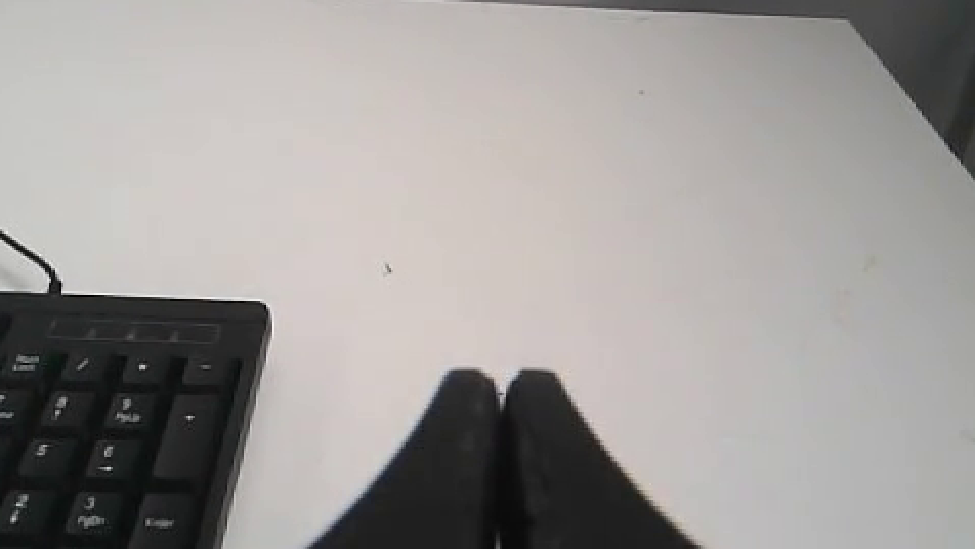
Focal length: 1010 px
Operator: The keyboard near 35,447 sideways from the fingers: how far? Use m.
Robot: Left: 0.136m.
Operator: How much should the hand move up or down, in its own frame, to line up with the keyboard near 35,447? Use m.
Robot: Down: 0.100m.
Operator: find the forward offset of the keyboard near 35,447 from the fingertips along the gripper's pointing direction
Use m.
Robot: 0.163m.
